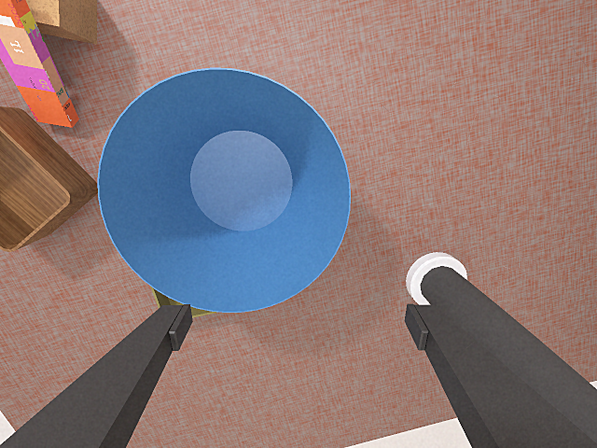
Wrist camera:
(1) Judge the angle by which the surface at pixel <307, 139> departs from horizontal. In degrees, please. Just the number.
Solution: 68
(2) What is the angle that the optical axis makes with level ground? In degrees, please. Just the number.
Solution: 73
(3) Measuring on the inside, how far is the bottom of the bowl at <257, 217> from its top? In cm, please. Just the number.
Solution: 13
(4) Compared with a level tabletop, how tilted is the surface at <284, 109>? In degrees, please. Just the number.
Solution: 69
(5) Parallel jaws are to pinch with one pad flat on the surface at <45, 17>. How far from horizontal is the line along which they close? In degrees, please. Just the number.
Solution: 90
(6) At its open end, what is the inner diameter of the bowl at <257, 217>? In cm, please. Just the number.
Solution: 24
